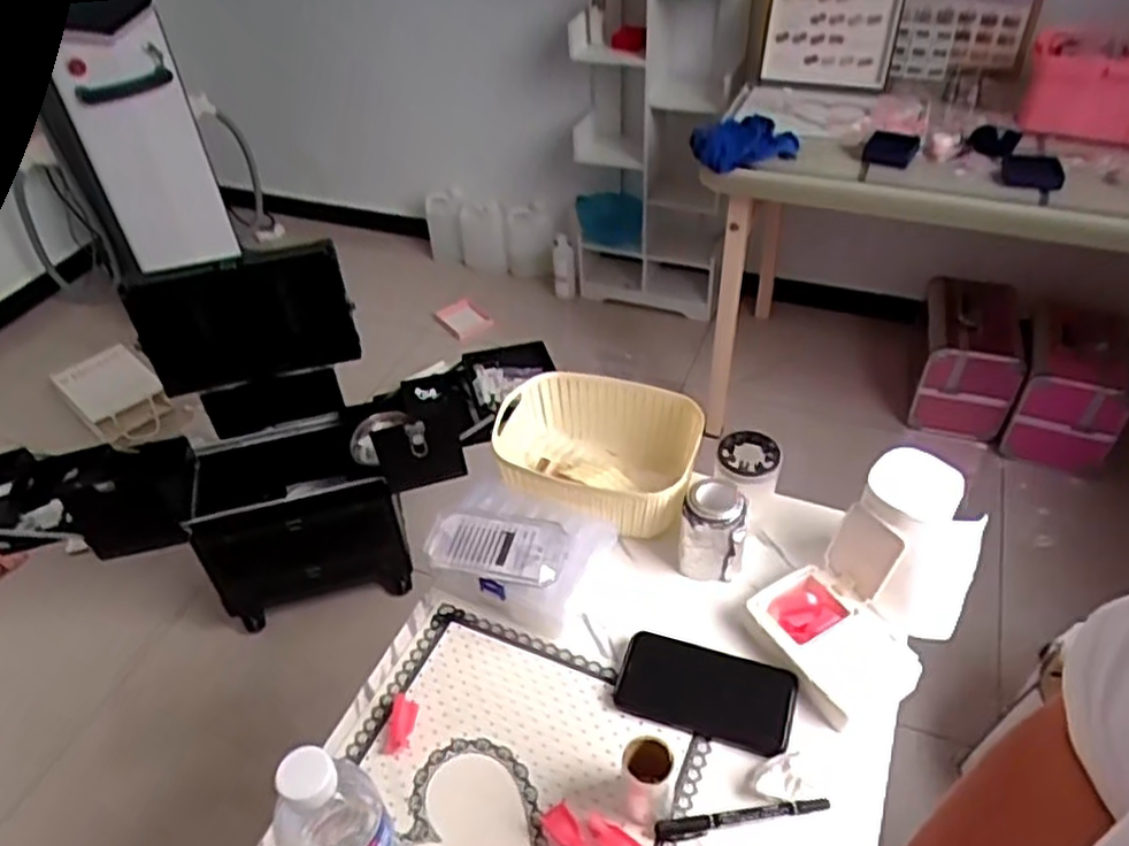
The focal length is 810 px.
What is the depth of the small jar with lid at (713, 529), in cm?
80.5
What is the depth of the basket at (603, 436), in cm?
89.8
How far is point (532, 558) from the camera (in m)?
0.777
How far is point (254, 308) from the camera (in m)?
1.503
